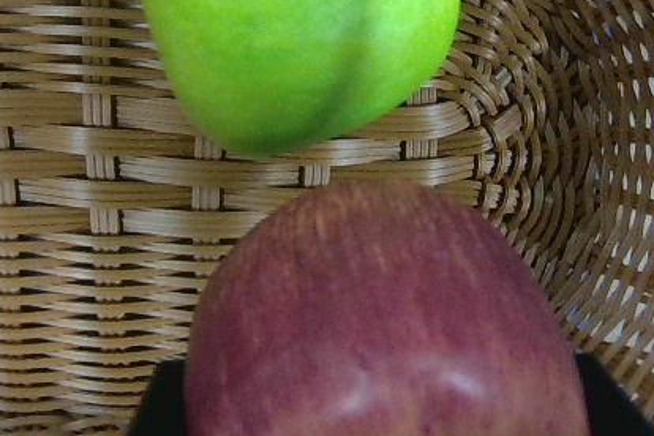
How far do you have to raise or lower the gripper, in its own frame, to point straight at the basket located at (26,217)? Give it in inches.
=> 0.8 in up
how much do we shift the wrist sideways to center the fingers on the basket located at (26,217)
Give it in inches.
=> 4.0 in left
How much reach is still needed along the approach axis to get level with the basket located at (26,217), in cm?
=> 6.8 cm
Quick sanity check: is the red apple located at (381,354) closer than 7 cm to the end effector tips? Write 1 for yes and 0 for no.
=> 1
